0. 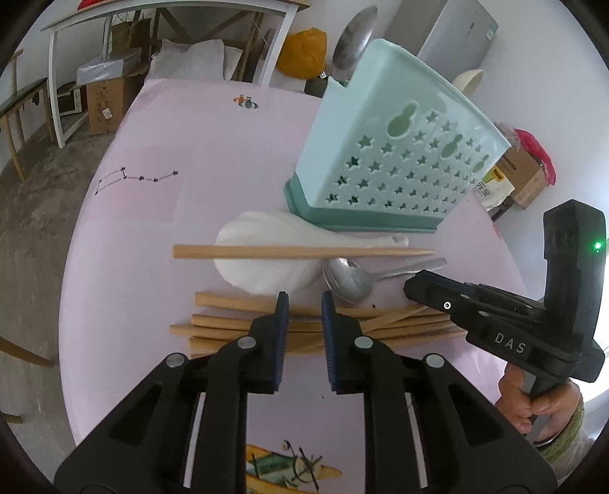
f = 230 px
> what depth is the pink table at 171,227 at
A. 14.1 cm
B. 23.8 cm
A. 14.1 cm
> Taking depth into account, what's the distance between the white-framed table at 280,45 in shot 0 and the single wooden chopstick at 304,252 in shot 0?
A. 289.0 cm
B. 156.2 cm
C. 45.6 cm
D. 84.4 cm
D. 84.4 cm
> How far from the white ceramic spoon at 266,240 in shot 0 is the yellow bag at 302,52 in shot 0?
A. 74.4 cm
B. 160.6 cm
B. 160.6 cm
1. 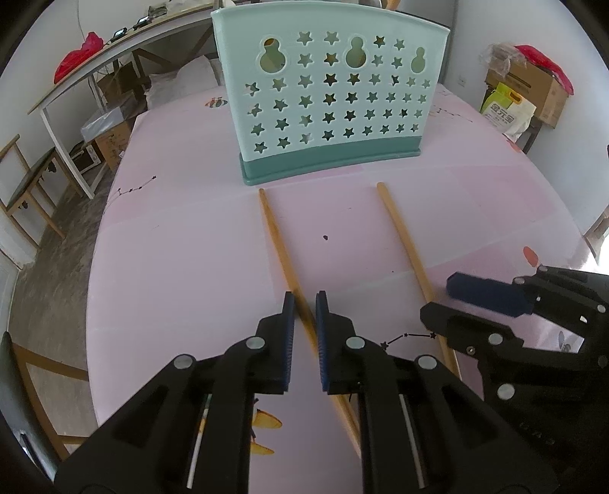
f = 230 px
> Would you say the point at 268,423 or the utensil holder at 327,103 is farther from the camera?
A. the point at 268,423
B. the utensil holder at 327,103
B. the utensil holder at 327,103
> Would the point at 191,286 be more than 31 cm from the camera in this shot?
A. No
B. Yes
A. No
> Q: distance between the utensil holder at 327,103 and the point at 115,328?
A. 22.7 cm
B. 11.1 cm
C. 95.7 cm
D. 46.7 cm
A. 22.7 cm
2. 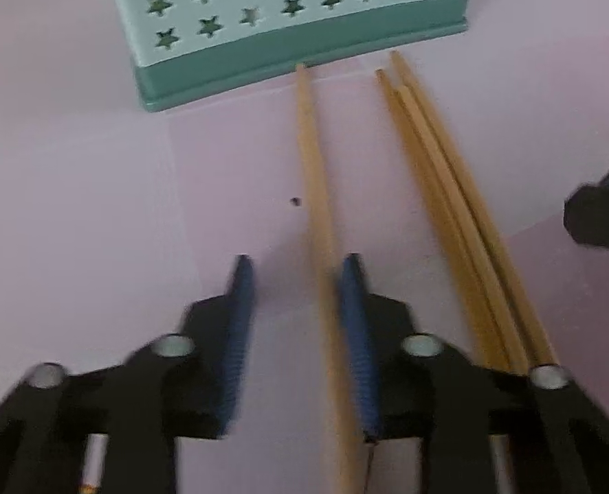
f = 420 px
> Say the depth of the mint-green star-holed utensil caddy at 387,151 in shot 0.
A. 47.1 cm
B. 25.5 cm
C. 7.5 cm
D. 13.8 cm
D. 13.8 cm
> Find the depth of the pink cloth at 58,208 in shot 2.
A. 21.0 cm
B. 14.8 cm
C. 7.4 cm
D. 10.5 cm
B. 14.8 cm
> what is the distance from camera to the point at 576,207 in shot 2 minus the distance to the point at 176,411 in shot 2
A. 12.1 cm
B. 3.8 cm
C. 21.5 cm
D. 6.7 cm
B. 3.8 cm
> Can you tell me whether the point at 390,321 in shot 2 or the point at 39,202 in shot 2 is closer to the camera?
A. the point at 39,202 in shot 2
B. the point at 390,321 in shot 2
B. the point at 390,321 in shot 2
